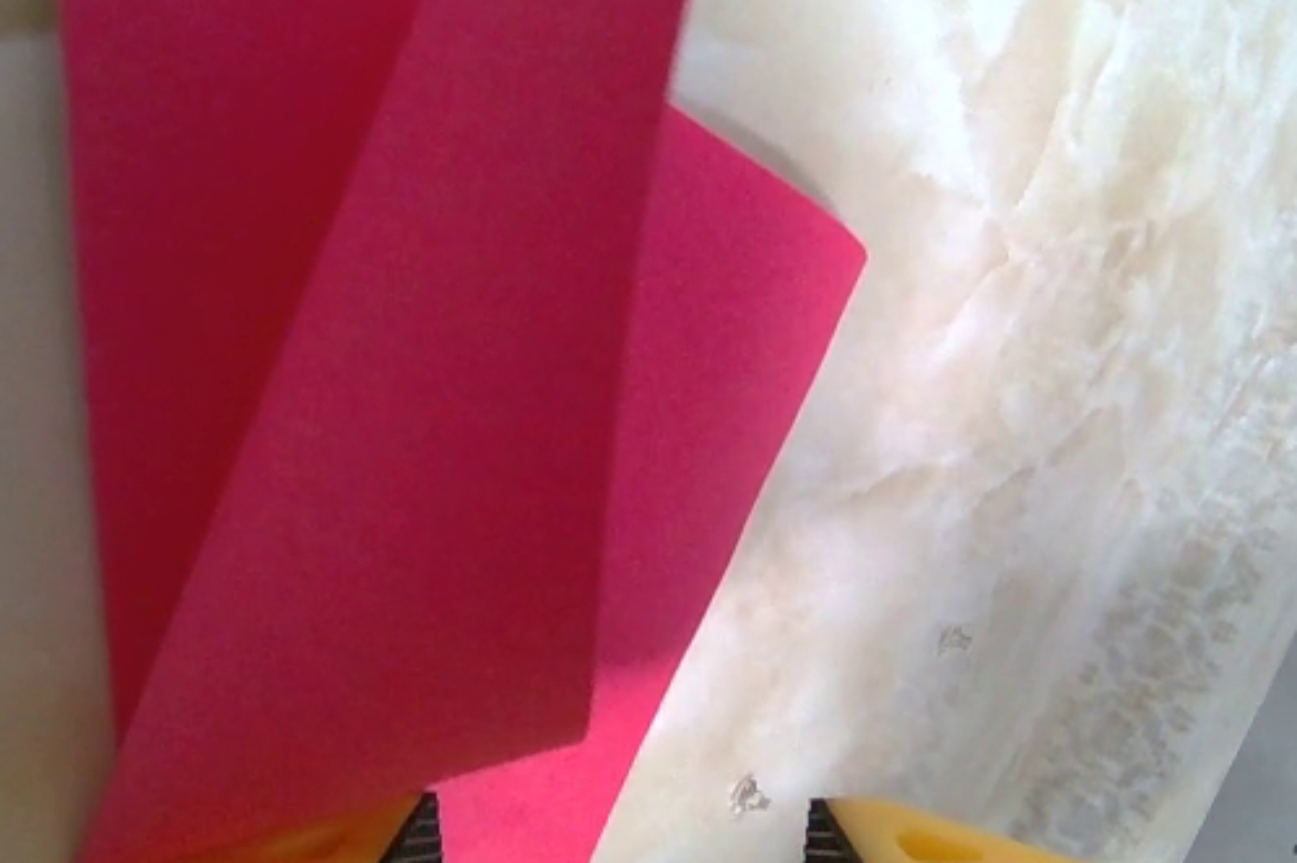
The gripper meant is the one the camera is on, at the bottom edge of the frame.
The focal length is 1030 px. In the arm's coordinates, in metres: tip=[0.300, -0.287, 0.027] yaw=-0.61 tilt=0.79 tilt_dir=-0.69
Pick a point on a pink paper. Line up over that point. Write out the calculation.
Pink paper: pixel (448, 484)
Spot straight below the gripper: (524, 764)
Offset right in the image ≈ -0.008 m
Offset up in the image ≈ 0.036 m
Image right, in the arm's axes = (cos(yaw), sin(yaw)) = (cos(-0.61), sin(-0.61)) = (0.820, -0.573)
Image up, in the arm's axes = (-sin(yaw), cos(yaw)) = (0.573, 0.820)
Move = offset right × image right + offset up × image up = -0.008 × (0.820, -0.573) + 0.036 × (0.573, 0.820) = (0.014, 0.034) m
Target = tip + move = (0.300, -0.287) + (0.014, 0.034) = (0.314, -0.253) m
Length of the move = √(0.014² + 0.034²) = 0.037 m
Lined up already (within 0.02 m)? 0.037 ≥ 0.02, so no
